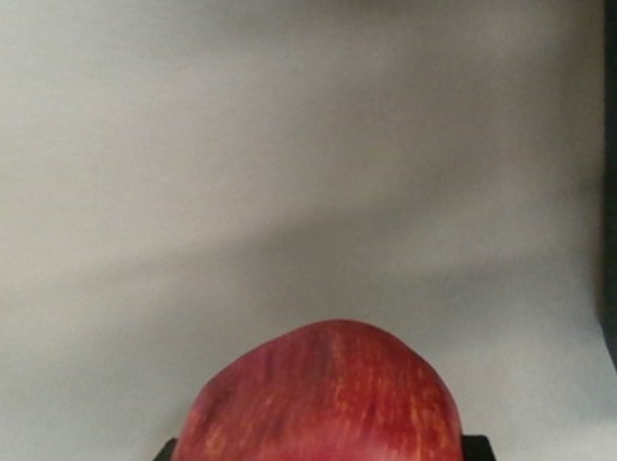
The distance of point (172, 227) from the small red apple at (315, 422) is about 110 millimetres.
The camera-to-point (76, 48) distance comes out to 189 millimetres.
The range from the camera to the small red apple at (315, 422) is 124 millimetres.
